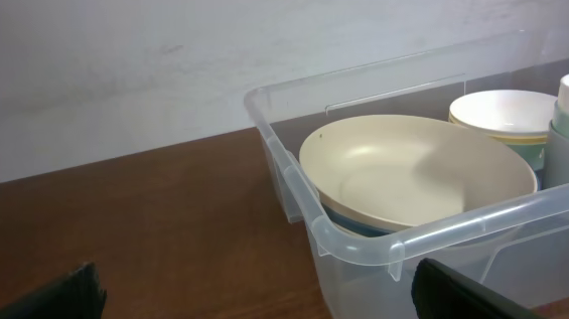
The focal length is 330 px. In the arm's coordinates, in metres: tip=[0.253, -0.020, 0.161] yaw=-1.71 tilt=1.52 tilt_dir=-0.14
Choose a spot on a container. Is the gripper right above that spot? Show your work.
Container: pixel (527, 266)
Going straight down, the gripper lands: below the image
Offset right in the image: about 0.152 m
Offset up in the image: about 0.077 m
Image right, in the arm's axes = (cos(yaw), sin(yaw)) = (cos(-1.71), sin(-1.71)) = (-0.139, -0.990)
Image up, in the arm's axes = (-sin(yaw), cos(yaw)) = (0.990, -0.139)
Move = offset right * image right + offset up * image up = 0.152 * (-0.139, -0.990) + 0.077 * (0.990, -0.139) = (0.055, -0.161) m
Goal = tip + move = (0.253, -0.020) + (0.055, -0.161) = (0.308, -0.181) m
Distance to move = sqrt(0.055^2 + (-0.161)^2) = 0.170 m
Lined up (within 0.02 m)? 0.170 >= 0.02, so no
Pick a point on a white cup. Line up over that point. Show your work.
White cup: pixel (567, 87)
Going straight down, the gripper lands: below the image
Offset right in the image: about 0.249 m
Offset up in the image: about 0.194 m
Image right, in the arm's axes = (cos(yaw), sin(yaw)) = (cos(-1.71), sin(-1.71)) = (-0.139, -0.990)
Image up, in the arm's axes = (-sin(yaw), cos(yaw)) = (0.990, -0.139)
Move = offset right * image right + offset up * image up = 0.249 * (-0.139, -0.990) + 0.194 * (0.990, -0.139) = (0.157, -0.273) m
Goal = tip + move = (0.253, -0.020) + (0.157, -0.273) = (0.410, -0.293) m
Distance to move = sqrt(0.157^2 + (-0.273)^2) = 0.315 m
Lined up already (within 0.02 m)? 0.315 >= 0.02, so no
